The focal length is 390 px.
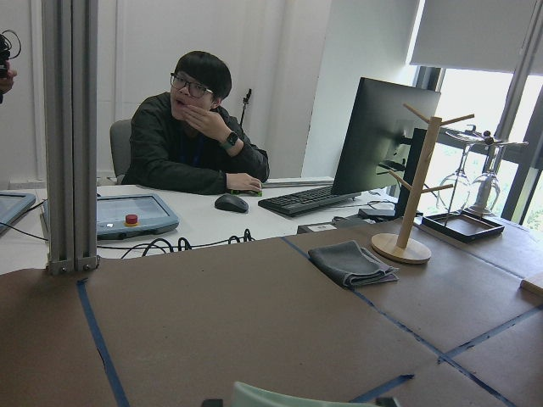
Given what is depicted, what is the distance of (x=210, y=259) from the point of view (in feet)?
2.29

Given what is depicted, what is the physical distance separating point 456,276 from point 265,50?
7.048 feet

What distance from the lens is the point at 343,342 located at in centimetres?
53.1

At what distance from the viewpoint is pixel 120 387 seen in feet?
1.34

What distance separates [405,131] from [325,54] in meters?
1.20

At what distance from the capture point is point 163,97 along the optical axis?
4.813 feet

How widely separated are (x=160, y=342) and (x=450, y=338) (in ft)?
1.35

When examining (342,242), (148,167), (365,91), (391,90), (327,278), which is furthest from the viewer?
(148,167)

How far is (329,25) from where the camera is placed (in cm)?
217.1

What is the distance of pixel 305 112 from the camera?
2343mm

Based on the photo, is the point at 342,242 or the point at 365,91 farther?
the point at 365,91

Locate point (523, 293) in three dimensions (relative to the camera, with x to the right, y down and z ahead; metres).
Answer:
(0.479, 0.168, 0.749)

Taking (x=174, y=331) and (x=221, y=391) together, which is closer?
(x=221, y=391)

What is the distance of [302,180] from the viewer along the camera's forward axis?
1640mm

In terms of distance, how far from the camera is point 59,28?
47.4 centimetres

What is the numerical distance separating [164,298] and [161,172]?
0.80 meters

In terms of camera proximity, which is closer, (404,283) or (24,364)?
(24,364)

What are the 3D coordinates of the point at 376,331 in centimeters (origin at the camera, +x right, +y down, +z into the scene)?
(15.0, 18.1, 56.7)

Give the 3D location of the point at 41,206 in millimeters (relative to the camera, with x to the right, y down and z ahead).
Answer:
(-615, 2, 1050)

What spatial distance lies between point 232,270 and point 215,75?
92.4 cm

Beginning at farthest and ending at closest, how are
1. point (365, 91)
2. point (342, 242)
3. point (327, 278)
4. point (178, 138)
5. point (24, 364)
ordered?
point (178, 138), point (365, 91), point (342, 242), point (327, 278), point (24, 364)

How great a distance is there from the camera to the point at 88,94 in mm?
514

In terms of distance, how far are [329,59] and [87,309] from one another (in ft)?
6.77
